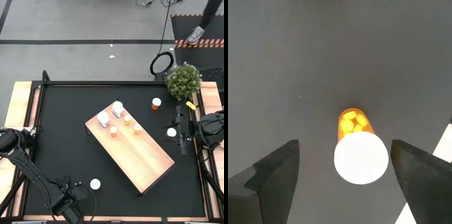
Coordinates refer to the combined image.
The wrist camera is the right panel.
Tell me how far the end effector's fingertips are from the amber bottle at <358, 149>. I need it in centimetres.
1.7 cm.

